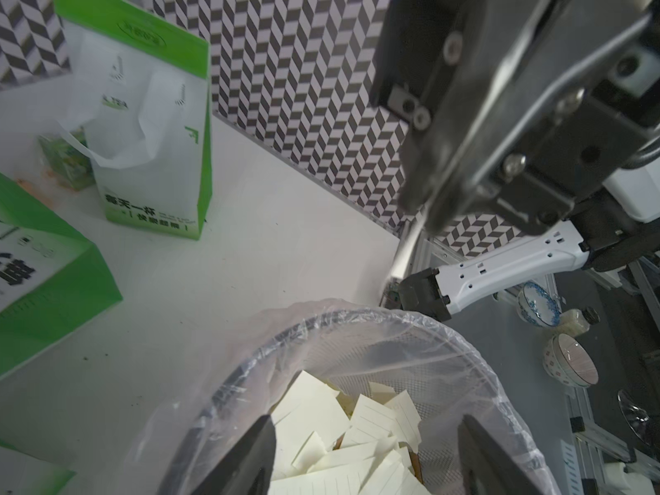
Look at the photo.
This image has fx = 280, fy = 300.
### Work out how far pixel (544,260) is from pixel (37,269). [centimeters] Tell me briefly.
About 55.2 cm.

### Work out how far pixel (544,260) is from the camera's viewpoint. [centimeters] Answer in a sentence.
Pixel (544,260) sits about 33.8 cm away.

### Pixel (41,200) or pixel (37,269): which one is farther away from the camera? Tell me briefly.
Pixel (41,200), by depth.

